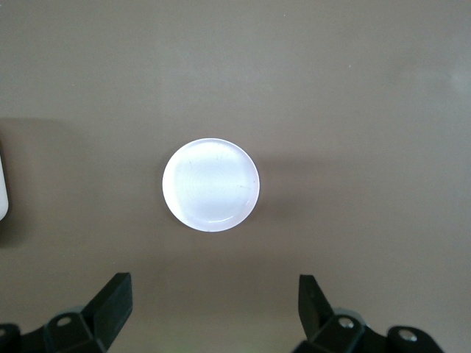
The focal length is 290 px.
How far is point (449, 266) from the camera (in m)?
0.62
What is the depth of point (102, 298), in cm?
12.2
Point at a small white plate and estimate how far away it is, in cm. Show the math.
Location: (210, 182)
Edges: (163, 184), (259, 184)
Size in the image = 259 − 163 = 96 px
Actual size ≈ 18.5 cm
Depth = focal length × actual size / size in the image = 290 × 18.5 / 96 = 55.9 cm
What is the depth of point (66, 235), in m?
0.58
